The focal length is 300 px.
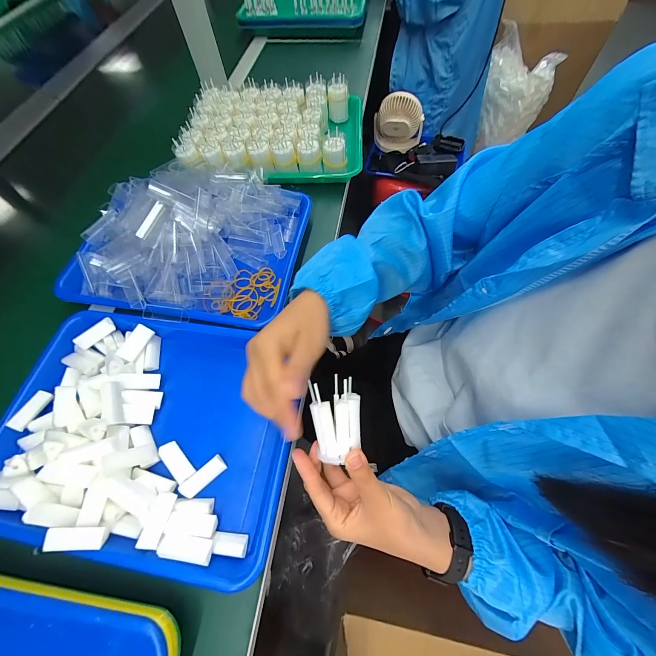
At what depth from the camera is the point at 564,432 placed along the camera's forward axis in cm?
19.6

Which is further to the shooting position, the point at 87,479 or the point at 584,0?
the point at 584,0

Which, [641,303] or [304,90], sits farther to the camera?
[304,90]

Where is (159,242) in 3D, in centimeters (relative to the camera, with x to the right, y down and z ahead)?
(-23.5, -12.0, 41.3)

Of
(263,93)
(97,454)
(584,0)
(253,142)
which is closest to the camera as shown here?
(97,454)

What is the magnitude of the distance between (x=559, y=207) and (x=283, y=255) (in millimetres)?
328

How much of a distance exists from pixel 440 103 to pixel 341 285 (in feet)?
3.682

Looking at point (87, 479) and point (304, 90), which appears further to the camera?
point (304, 90)

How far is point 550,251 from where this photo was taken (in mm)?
229

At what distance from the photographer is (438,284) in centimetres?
41.1

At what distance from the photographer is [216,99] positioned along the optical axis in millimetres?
546

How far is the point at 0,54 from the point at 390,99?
1.481 m

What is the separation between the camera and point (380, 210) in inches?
15.31

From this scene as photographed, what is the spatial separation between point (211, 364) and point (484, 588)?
364mm

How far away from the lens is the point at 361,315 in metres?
0.315

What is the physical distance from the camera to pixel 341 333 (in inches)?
12.92

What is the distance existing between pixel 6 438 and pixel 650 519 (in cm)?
56.0

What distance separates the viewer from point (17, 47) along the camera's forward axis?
111.7cm

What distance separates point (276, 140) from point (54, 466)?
1.699 ft

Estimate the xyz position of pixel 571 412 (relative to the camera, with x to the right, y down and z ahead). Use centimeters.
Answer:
(17.2, 6.0, 20.9)

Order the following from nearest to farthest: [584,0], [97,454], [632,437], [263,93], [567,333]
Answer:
1. [632,437]
2. [567,333]
3. [97,454]
4. [263,93]
5. [584,0]

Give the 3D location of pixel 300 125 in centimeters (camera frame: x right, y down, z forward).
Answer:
(-4.7, -34.1, 49.8)

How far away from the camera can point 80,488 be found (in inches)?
11.59
